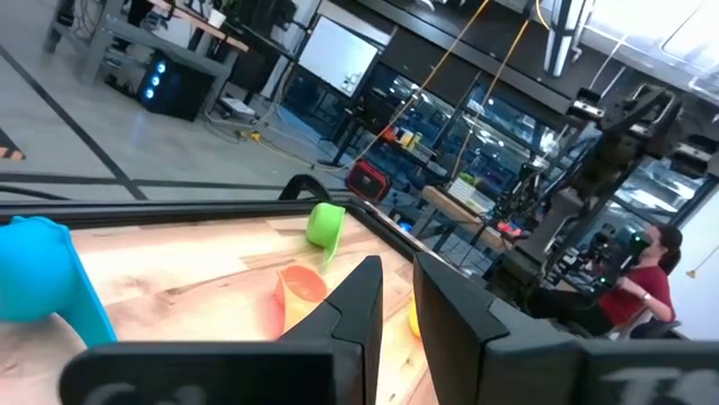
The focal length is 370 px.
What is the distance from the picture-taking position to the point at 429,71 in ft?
14.056

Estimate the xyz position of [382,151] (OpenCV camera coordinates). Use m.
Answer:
(0.216, -0.610, 4.045)

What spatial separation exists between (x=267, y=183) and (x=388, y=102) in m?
1.810

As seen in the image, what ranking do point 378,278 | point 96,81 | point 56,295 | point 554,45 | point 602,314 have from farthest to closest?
point 554,45 > point 96,81 > point 602,314 > point 56,295 > point 378,278

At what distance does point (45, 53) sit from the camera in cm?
302.1

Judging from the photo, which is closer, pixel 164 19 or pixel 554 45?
pixel 164 19

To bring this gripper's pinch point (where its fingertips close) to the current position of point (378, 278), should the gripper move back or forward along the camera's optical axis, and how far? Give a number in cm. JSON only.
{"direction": "back", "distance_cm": 2.3}

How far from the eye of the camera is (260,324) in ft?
1.187

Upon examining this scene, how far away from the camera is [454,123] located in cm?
417.7

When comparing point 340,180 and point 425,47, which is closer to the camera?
point 340,180

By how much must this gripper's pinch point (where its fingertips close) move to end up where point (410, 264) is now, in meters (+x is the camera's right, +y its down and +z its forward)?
(0.090, 0.104, 0.658)

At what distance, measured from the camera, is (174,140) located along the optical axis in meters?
2.946

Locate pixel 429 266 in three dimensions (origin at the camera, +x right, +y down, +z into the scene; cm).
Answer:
(1.7, 1.5, 9.4)

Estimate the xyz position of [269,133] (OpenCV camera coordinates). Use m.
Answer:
(-1.070, -0.832, 4.141)

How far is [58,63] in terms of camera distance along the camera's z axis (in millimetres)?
2988

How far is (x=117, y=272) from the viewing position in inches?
12.52

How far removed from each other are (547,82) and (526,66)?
0.296 m

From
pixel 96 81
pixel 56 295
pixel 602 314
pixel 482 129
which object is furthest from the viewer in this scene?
pixel 482 129

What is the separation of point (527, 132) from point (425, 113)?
3.888ft

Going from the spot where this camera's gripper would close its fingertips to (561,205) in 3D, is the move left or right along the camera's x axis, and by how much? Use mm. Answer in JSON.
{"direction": "right", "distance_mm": 346}

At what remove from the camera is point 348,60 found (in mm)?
4068

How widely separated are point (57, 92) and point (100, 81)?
0.710 metres

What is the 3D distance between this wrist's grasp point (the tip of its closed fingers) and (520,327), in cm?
5.1

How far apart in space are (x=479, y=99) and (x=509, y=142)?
0.610 m

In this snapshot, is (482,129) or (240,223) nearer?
(240,223)

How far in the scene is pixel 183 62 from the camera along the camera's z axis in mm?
3215

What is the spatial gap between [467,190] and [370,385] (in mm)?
2241
